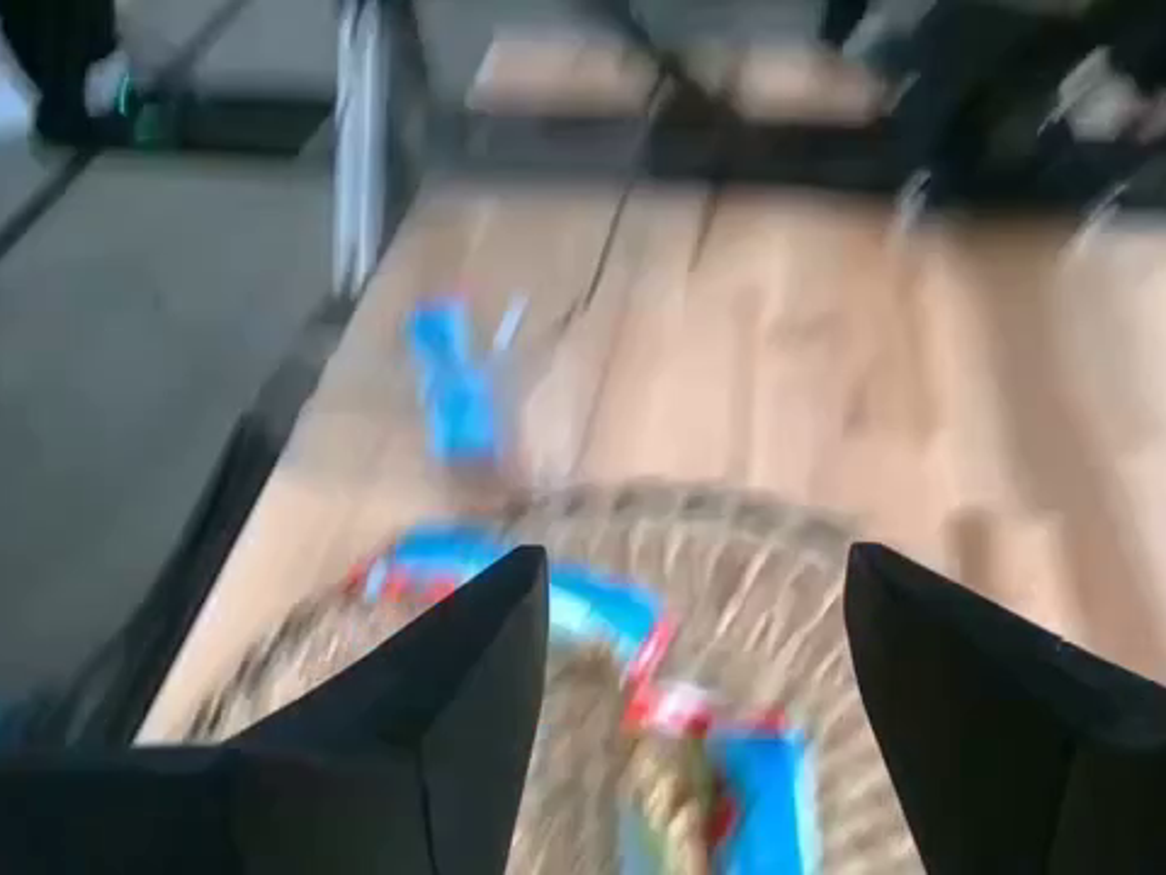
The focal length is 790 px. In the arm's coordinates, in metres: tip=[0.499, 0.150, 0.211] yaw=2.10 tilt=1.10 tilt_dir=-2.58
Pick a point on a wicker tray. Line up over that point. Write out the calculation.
Wicker tray: pixel (742, 557)
Going straight down, the gripper lands: below the picture
Error right in the picture: about 0.026 m
Error up in the picture: about 0.130 m
Picture right, in the arm's axes = (cos(yaw), sin(yaw)) = (cos(2.10), sin(2.10)) = (-0.505, 0.863)
Picture up, in the arm's axes = (-sin(yaw), cos(yaw)) = (-0.863, -0.505)
Move = error right * picture right + error up * picture up = 0.026 * (-0.505, 0.863) + 0.130 * (-0.863, -0.505) = (-0.125, -0.043) m
Goal = tip + move = (0.499, 0.150) + (-0.125, -0.043) = (0.374, 0.107) m
Distance to move = sqrt((-0.125)^2 + (-0.043)^2) = 0.132 m
Lined up before moving (within 0.02 m)? 0.132 >= 0.02, so no
